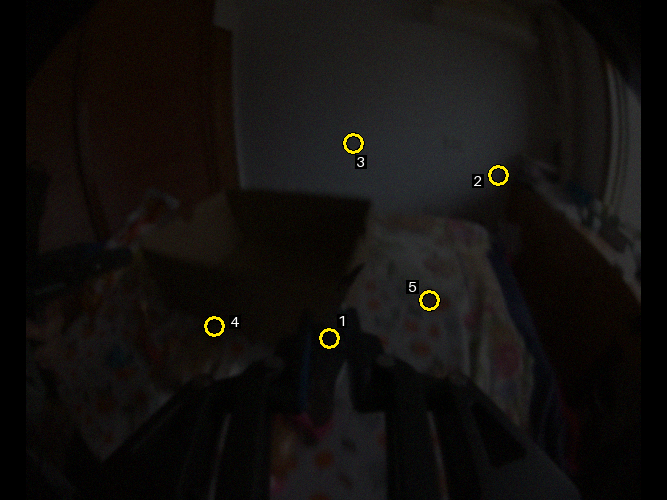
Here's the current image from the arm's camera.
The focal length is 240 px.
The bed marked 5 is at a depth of 34.7 cm.
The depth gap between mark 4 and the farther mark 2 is 120.1 cm.
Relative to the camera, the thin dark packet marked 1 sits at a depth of 10.2 cm.
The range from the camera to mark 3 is 176.0 cm.
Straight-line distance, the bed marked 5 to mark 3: 171.6 cm.
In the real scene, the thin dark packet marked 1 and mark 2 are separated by 210.7 cm, point to point.
